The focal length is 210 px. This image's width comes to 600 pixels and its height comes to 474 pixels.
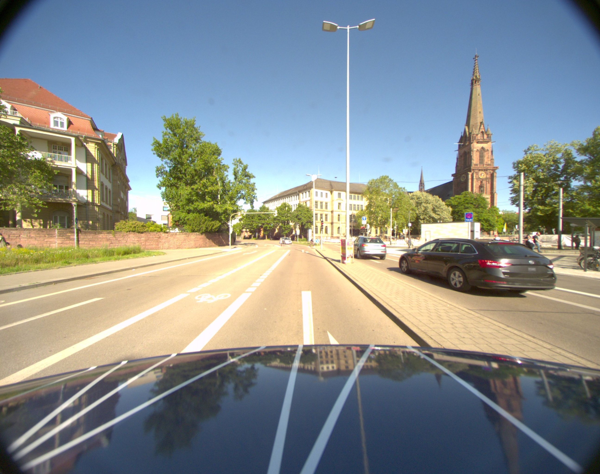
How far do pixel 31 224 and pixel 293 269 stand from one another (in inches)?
1468

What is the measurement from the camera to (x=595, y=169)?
112ft

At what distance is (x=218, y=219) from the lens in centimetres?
3331

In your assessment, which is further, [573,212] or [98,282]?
[573,212]

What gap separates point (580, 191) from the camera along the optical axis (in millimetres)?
34385

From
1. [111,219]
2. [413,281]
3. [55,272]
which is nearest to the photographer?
[413,281]

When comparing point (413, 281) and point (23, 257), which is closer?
point (413, 281)

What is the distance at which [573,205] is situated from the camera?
35718mm

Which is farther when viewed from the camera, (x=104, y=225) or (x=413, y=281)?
(x=104, y=225)

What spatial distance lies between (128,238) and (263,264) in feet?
62.8

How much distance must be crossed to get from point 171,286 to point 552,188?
59168 millimetres

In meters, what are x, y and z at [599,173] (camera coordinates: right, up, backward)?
(47.38, 10.48, -33.44)

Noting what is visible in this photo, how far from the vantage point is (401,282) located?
757 cm

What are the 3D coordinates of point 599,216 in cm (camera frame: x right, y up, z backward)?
(4697, 366, -3322)

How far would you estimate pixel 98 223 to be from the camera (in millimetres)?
30096

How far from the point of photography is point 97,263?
13.0 m

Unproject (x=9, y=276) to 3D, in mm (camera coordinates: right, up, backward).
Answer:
(-12268, -1564, -8852)

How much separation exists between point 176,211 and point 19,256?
41.8 m

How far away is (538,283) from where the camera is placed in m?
4.54

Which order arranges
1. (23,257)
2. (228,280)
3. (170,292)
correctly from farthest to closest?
(23,257) → (228,280) → (170,292)

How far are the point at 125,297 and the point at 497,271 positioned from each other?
989 cm

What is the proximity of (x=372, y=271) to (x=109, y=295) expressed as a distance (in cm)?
1004

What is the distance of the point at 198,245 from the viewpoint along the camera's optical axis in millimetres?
30798
